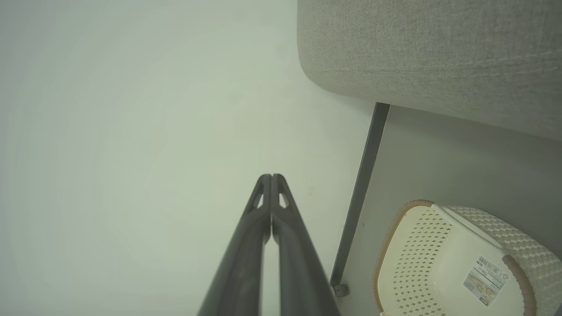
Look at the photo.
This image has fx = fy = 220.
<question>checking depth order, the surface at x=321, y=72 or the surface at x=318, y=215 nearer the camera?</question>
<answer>the surface at x=321, y=72</answer>
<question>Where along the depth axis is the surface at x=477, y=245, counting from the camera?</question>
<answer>roughly 406 millimetres</answer>
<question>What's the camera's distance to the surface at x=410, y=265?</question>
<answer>roughly 485 millimetres</answer>
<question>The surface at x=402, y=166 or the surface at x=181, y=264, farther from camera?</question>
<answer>the surface at x=181, y=264</answer>
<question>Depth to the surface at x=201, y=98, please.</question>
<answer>roughly 512 millimetres</answer>
